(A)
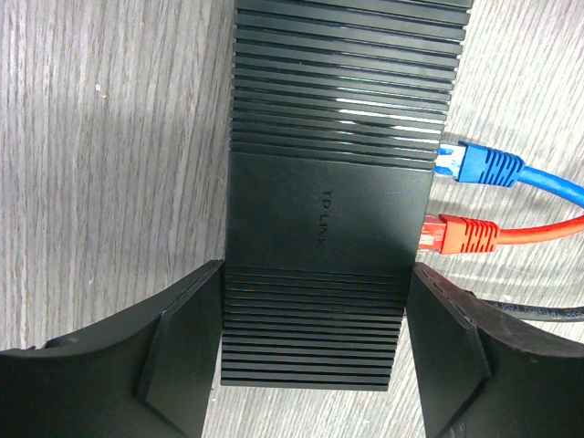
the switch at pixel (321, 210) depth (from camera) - 12.7 centimetres.
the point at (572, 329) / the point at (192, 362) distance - 19.0 centimetres.
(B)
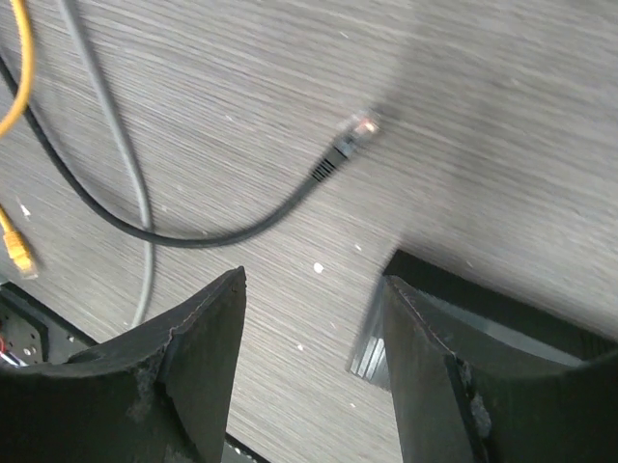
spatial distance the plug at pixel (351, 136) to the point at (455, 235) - 6.8 centimetres.
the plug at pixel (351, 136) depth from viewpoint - 19.9 centimetres.
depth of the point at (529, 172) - 16.9 centimetres.
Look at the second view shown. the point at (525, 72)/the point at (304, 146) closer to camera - The point at (525, 72).
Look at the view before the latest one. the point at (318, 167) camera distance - 12.2 centimetres.
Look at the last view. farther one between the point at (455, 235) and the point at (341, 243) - The point at (341, 243).
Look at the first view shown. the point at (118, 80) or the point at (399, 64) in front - The point at (399, 64).
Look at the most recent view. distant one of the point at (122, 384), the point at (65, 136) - The point at (65, 136).
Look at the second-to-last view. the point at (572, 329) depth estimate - 19.0 centimetres.
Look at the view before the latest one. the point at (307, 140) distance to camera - 11.9 centimetres.
